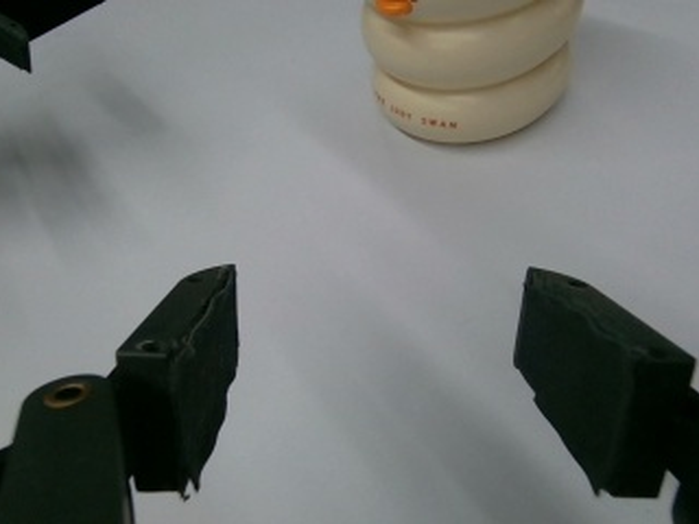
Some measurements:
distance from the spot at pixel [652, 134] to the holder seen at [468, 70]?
It comes to 9.6 centimetres.
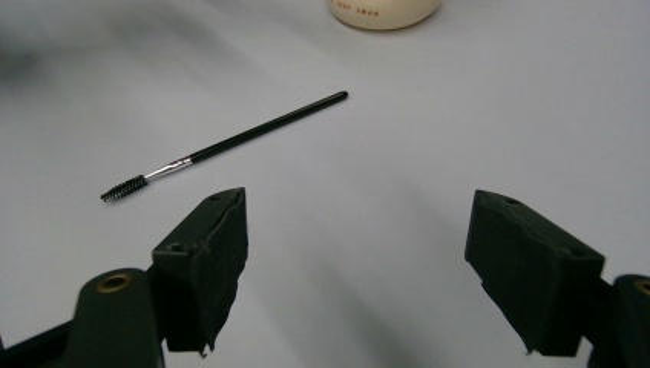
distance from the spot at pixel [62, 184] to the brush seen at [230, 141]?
It comes to 11.5 centimetres.
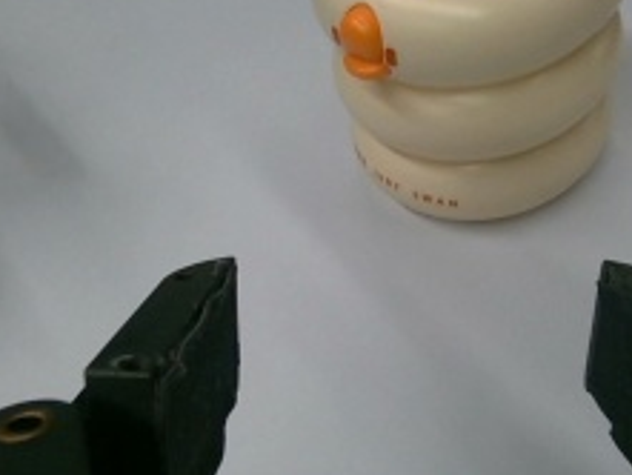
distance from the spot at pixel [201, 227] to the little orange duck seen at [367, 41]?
It comes to 13.0 centimetres.
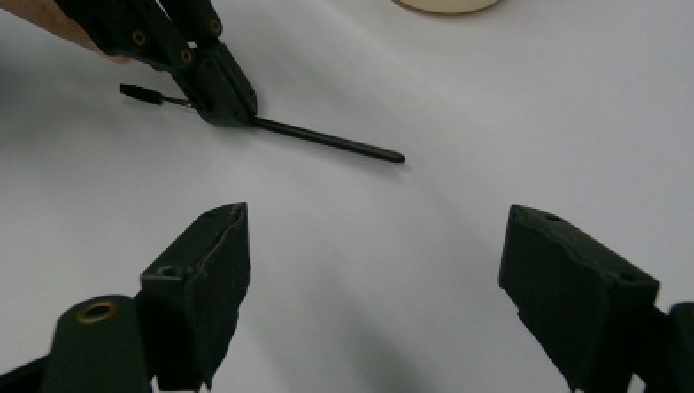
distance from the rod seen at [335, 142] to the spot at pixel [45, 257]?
It comes to 14.9 centimetres.
